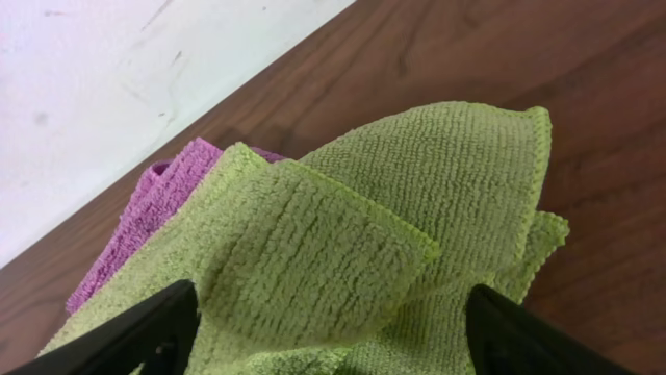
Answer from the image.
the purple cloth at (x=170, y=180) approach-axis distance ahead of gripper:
10 cm.
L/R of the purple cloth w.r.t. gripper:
Left.
